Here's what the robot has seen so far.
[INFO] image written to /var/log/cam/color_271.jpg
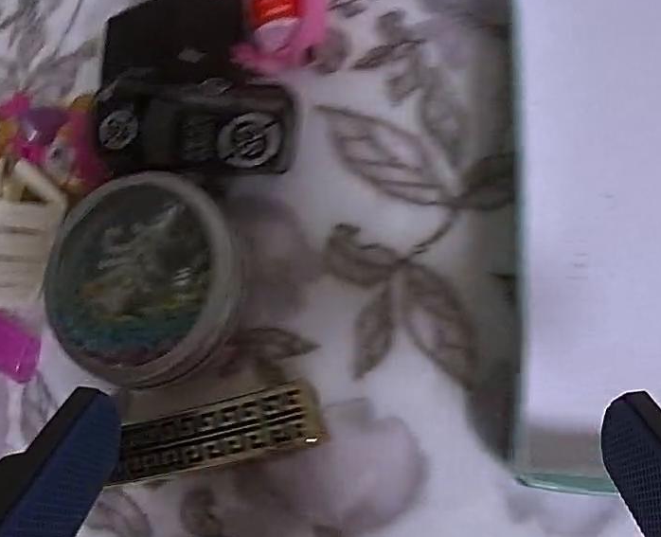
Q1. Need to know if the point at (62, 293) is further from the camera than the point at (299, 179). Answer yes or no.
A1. No

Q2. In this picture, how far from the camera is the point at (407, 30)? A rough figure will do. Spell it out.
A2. Nine inches

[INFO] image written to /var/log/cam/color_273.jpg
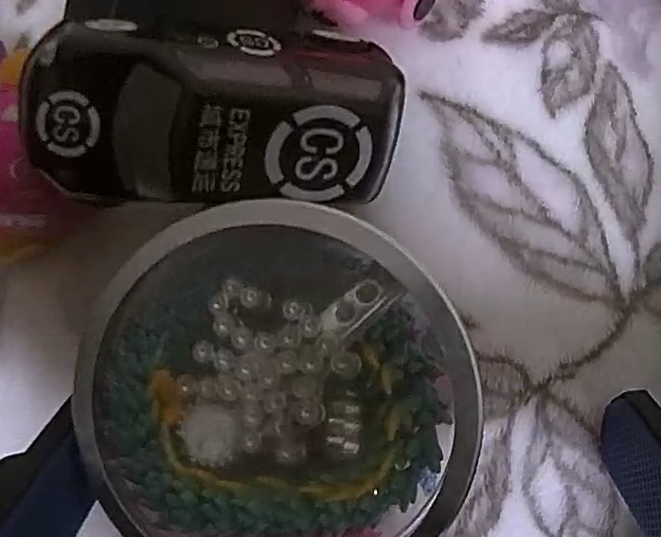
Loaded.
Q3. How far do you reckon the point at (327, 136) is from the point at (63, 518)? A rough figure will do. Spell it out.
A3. Three inches

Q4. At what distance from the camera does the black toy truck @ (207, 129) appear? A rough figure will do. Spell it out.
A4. Three inches

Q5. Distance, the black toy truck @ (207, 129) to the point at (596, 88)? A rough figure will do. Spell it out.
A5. Four inches

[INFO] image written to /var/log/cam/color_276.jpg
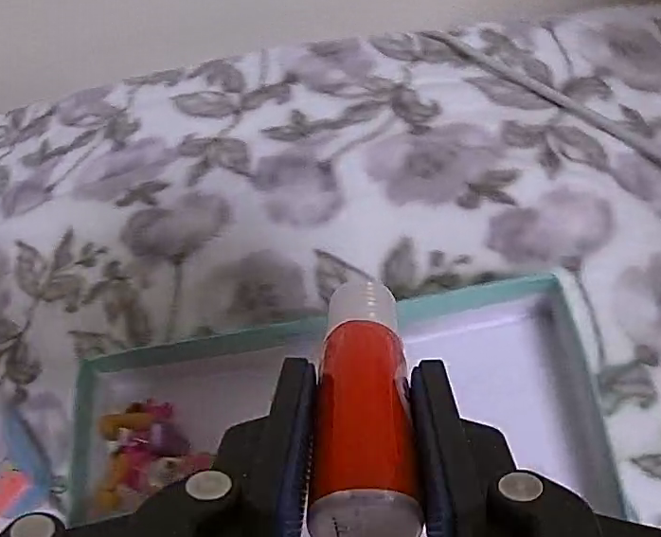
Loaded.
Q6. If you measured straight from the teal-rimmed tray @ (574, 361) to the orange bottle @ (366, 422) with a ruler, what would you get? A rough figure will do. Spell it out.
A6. Six inches

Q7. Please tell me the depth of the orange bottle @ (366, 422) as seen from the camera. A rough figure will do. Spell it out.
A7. Four inches

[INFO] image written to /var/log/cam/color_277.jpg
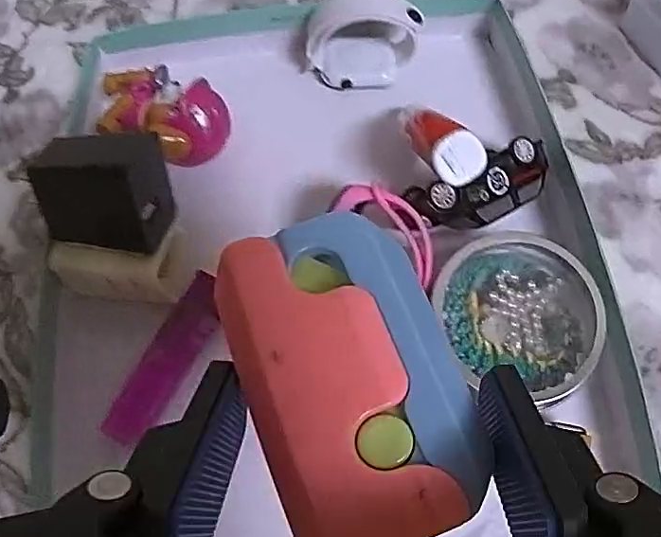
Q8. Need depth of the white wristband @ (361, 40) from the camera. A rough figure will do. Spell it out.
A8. Twelve inches

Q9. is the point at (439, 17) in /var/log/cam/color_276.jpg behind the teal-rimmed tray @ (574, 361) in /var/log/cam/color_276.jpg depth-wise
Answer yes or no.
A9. Yes

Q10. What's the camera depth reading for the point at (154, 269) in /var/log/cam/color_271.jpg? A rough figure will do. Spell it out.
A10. Seven inches

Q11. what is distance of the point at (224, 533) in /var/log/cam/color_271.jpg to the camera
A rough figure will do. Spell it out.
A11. Seven inches

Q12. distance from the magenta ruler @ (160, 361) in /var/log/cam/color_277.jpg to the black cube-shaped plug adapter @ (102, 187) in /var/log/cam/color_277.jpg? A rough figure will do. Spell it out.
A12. Three inches

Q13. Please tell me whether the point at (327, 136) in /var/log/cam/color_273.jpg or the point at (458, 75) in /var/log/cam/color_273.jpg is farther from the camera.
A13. The point at (458, 75) in /var/log/cam/color_273.jpg

